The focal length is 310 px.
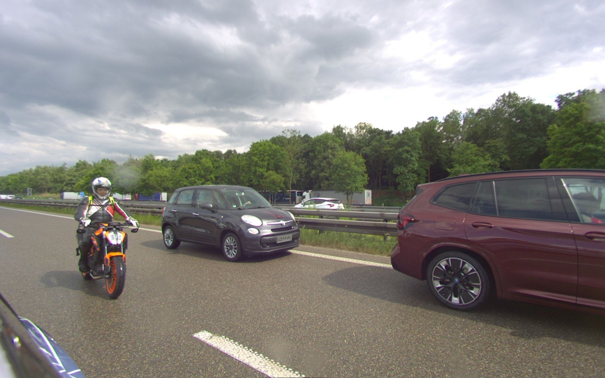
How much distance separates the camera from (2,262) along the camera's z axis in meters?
6.89

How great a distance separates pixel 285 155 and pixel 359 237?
159 ft

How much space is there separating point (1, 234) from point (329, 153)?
63850 mm

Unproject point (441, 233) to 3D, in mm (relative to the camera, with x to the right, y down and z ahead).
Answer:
(1779, 551, 3883)

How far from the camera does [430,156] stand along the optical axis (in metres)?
70.0

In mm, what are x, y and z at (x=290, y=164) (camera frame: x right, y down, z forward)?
(-1204, -4079, 56641)

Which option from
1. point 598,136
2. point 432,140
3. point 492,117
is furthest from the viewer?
point 432,140

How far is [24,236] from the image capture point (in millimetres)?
11645

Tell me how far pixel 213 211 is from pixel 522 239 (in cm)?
566

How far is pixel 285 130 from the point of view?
52147mm

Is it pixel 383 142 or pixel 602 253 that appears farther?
pixel 383 142

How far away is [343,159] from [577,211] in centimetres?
4147

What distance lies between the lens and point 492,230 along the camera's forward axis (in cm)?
353

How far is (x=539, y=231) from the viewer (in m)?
3.30

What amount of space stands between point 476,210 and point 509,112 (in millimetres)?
65586

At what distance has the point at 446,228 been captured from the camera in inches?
152

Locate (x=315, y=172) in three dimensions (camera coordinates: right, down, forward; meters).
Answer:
(4.11, -3.45, 72.88)

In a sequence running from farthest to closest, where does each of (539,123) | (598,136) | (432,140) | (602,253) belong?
1. (432,140)
2. (539,123)
3. (598,136)
4. (602,253)

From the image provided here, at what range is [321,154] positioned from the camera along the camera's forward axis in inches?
2930

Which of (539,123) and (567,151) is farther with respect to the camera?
(539,123)

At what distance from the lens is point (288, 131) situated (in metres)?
52.4

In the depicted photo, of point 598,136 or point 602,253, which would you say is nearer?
point 602,253

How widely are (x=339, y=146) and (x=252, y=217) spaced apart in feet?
245
